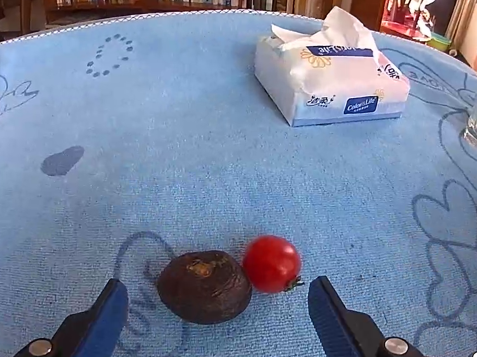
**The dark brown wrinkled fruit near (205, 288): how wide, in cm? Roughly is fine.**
The span of the dark brown wrinkled fruit near (205, 288) from edge to edge is 4 cm.

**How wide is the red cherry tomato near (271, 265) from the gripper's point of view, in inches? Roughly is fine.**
Measured across, the red cherry tomato near (271, 265) comes to 1 in.

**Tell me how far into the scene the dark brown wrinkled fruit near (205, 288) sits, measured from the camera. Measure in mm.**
Relative to the camera, the dark brown wrinkled fruit near (205, 288) sits at a depth of 136 mm.

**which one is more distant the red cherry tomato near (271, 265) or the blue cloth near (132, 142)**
For the red cherry tomato near (271, 265) versus the blue cloth near (132, 142), the deeper object is the blue cloth.

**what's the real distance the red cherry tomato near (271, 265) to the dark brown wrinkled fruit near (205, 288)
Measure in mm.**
The dark brown wrinkled fruit near (205, 288) lies at a distance from the red cherry tomato near (271, 265) of about 34 mm.

